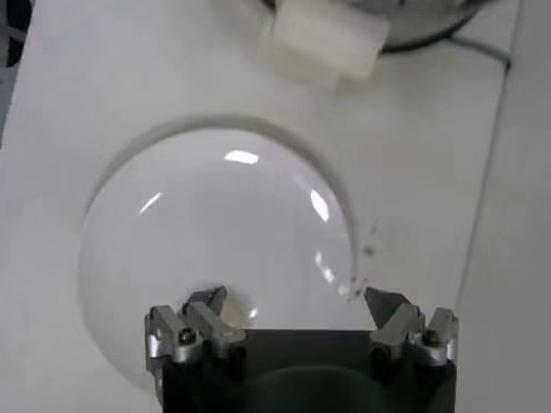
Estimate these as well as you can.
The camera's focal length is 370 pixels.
The distance from the camera to the point at (x=429, y=258) comes out to 517 millimeters.
The point at (x=101, y=192) and the plate near (x=209, y=214) sit about 117 millimeters from each other.
A straight line from the point at (x=118, y=79) to the point at (x=457, y=94) would be 445 millimeters long.
The estimated distance from the point at (x=331, y=202) to the point at (x=258, y=70) is 184 millimeters.
